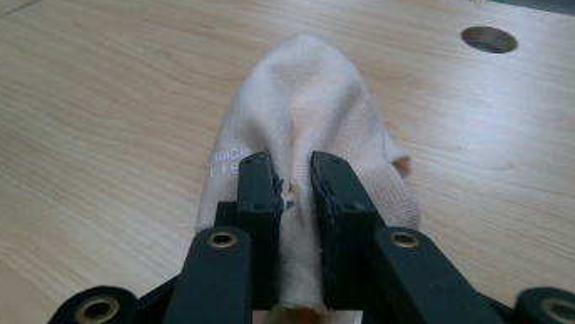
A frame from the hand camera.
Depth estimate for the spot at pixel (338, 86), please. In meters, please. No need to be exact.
Roughly 0.14m

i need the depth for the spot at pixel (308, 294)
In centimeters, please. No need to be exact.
Roughly 8cm

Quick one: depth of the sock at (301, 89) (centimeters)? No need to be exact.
Roughly 14cm

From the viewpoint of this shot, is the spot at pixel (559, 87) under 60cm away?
Yes

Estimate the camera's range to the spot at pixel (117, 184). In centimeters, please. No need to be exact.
Roughly 23cm

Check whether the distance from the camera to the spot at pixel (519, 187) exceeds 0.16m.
Yes

